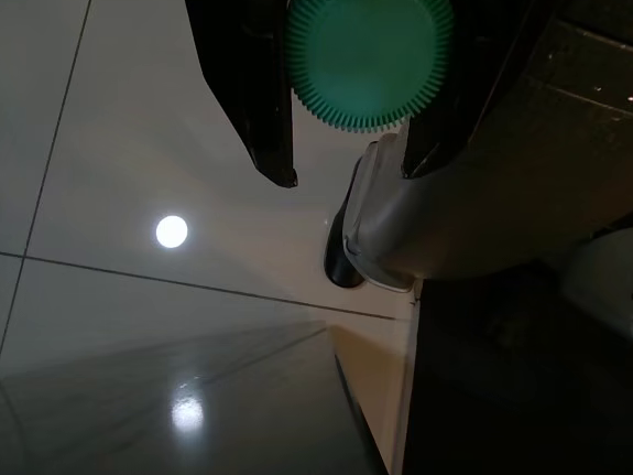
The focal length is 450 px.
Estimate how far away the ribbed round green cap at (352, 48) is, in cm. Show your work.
Real size: about 2.7 cm
Edge pixels: (286, 48), (448, 48)
Apparent size = 448 - 286 = 162 px
Depth = focal length * real size / apparent size = 450 * 2.7 / 162 = 7.5 cm
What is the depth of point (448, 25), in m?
0.07
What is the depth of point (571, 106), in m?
0.10
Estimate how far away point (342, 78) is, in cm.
7.6
